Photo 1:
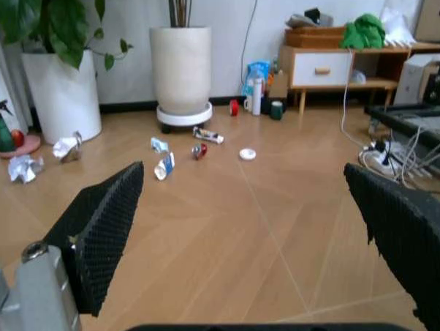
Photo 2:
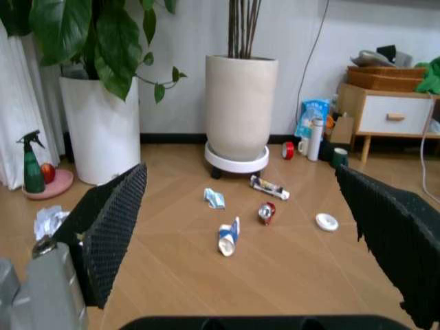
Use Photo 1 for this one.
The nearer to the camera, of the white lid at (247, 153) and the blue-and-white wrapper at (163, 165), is the blue-and-white wrapper.
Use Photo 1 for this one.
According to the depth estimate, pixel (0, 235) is 0.85 m from the camera.
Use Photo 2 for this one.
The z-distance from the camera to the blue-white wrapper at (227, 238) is 0.82 m.
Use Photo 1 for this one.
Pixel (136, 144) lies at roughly 1.46 m from the camera.
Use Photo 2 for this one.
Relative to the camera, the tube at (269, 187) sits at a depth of 1.16 m.
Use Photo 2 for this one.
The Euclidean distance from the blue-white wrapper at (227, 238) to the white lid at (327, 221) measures 0.49 m.
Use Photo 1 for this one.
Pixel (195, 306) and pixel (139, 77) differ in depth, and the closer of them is pixel (195, 306).
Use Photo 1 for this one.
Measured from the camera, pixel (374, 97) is 2.21 m away.
